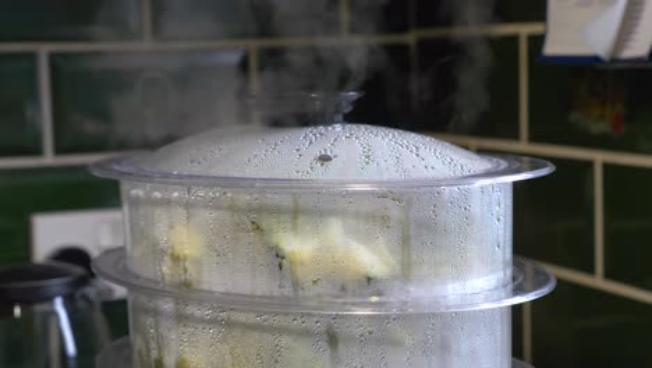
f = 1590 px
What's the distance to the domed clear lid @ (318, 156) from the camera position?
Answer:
1079 millimeters
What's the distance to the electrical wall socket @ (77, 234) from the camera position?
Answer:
1539 millimeters
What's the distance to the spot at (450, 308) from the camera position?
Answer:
1047 millimeters
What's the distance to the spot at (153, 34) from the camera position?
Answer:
1562 millimeters
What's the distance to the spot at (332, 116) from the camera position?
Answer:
1141 millimeters
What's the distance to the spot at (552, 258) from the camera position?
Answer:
1391 millimeters
